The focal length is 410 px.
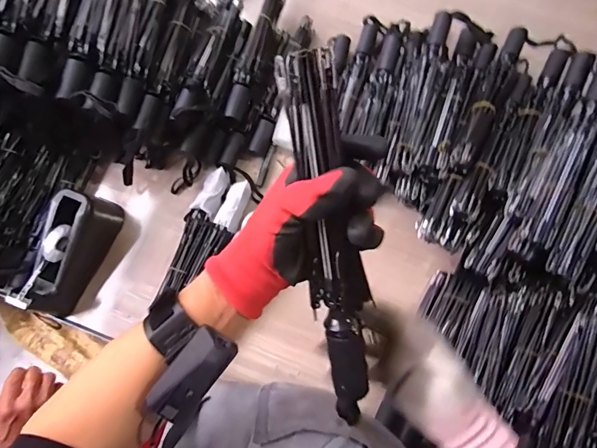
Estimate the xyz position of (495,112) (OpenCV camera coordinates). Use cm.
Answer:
(30.8, -17.5, 64.1)

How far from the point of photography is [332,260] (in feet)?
1.021

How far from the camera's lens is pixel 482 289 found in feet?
2.126

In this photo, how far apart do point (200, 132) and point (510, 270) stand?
544mm

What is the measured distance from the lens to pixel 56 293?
0.646 meters

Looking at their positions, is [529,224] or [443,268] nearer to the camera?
[529,224]

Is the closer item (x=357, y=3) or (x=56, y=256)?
(x=56, y=256)

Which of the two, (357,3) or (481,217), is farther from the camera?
(357,3)

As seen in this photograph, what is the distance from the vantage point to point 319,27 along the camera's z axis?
0.796 metres

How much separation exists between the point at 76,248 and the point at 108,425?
40.1 cm

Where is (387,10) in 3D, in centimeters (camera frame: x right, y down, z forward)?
(17.8, -42.6, 81.7)

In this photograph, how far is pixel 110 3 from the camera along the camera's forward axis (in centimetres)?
61.1

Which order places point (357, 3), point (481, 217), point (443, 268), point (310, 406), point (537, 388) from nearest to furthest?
1. point (310, 406)
2. point (537, 388)
3. point (481, 217)
4. point (443, 268)
5. point (357, 3)

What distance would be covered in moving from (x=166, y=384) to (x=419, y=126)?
0.547m

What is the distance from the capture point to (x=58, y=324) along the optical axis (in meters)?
0.702

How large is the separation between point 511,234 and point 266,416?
0.446m

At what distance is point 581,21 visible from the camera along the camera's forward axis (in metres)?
0.792

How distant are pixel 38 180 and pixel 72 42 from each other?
0.824 ft

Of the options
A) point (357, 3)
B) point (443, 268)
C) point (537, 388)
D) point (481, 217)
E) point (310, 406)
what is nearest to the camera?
point (310, 406)

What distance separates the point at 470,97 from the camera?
68.6 cm

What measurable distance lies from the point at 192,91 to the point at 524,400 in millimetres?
663

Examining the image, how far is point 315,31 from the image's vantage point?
2.563ft

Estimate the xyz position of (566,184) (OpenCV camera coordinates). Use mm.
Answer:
(374, -56, 571)
